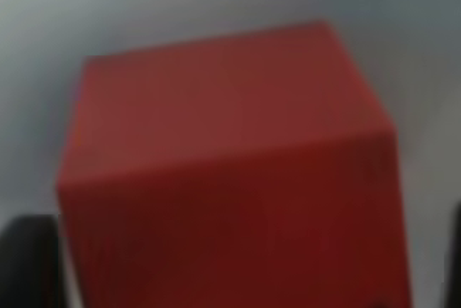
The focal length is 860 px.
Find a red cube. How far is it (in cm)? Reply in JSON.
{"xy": [233, 180], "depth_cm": 9.9}
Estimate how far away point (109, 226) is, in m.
0.099
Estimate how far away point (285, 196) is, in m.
0.100
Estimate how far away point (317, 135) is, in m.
0.100
